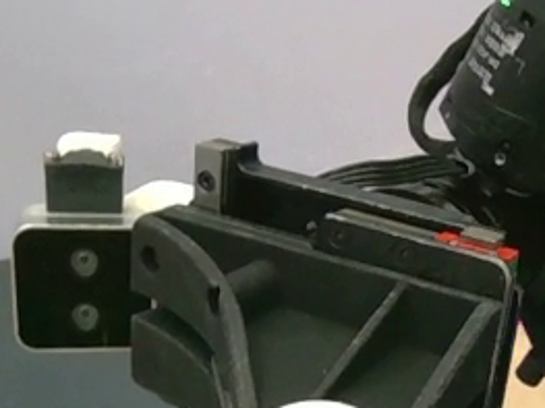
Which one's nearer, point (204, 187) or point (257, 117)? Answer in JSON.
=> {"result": "point (204, 187)"}
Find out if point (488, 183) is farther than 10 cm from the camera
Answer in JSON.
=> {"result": true}
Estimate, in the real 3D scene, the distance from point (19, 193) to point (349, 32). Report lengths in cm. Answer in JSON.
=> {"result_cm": 31.5}
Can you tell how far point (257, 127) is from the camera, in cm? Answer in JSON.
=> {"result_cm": 70.0}
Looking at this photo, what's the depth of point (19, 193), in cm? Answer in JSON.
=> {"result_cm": 77.7}
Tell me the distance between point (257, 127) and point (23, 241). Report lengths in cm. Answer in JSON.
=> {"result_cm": 43.0}
